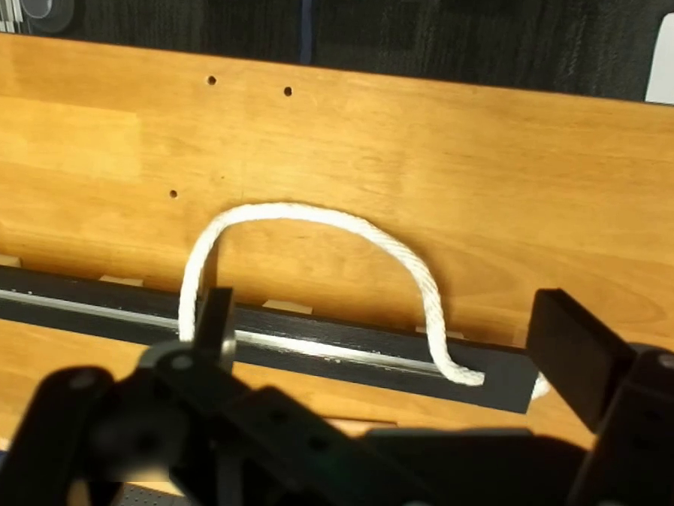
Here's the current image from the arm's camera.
Can you tell if the point at [406, 224] is more than 300 mm away from the camera? Answer yes or no. Yes
Could you estimate how far the point at [348, 474] is from the camera (millimeters)? Number only. 76
Give me the depth of the point at [569, 401]. (in millimeters) Number only. 147
Which object, the point at [481, 361] or the point at [630, 33], has more distance to the camera? point at [630, 33]
